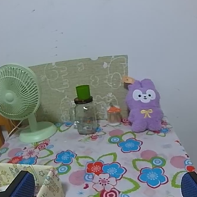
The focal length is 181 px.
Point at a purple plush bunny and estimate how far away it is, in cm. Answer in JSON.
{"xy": [144, 105], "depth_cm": 68.2}
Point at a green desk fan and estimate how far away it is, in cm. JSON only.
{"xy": [18, 103], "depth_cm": 58.5}
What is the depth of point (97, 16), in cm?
66.0
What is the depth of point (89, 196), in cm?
41.4
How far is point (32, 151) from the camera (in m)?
0.634
